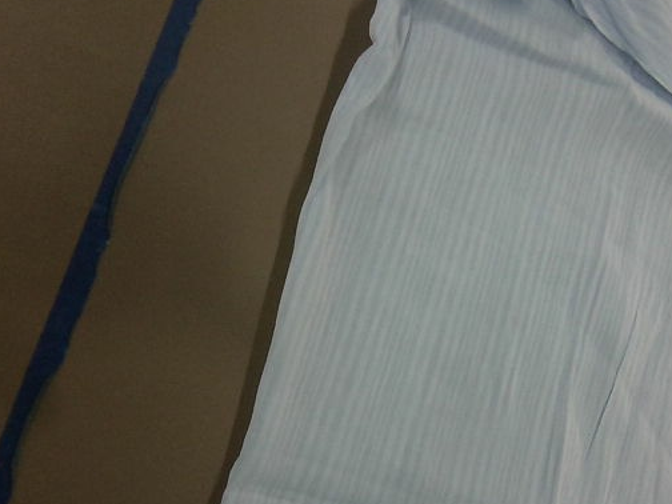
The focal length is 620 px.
### From the camera, how far is the point at <471, 62>?
~0.291 m

### Estimate depth: the point at <552, 274>.
~0.287 m

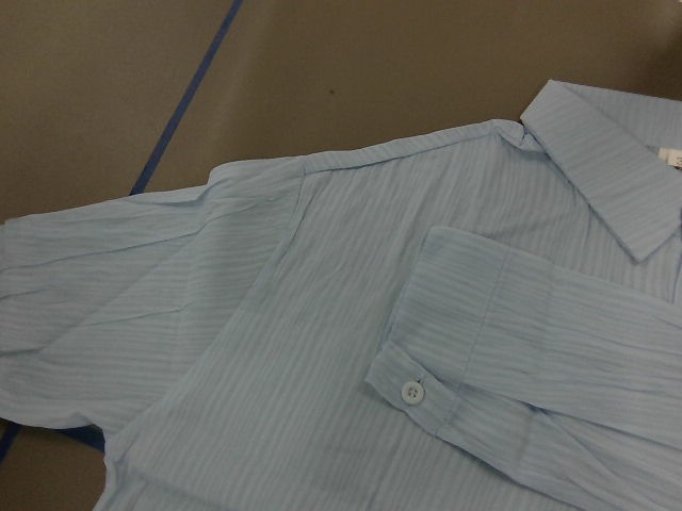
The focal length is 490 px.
### From the camera, how far is the point at <129, 159>?
~0.394 m

### Estimate depth: the point at <271, 283>.
~0.324 m

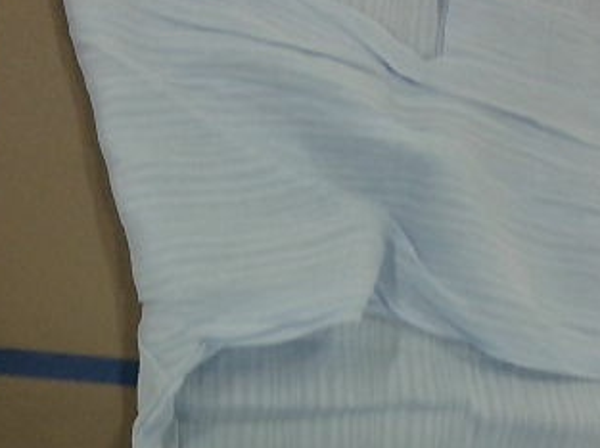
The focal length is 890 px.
### From the camera, how far is the point at <457, 395>?
~0.362 m

### Estimate depth: the point at <572, 12>.
~0.438 m

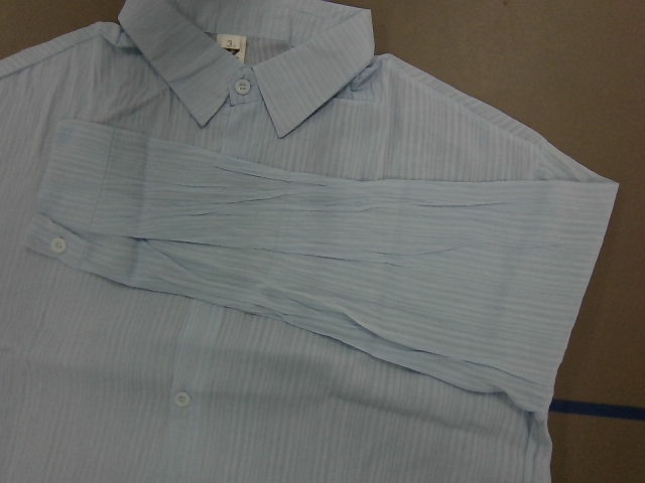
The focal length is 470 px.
### From the camera, how far is the point at <268, 160>?
~0.380 m

### Estimate depth: the point at <357, 368>.
~0.356 m

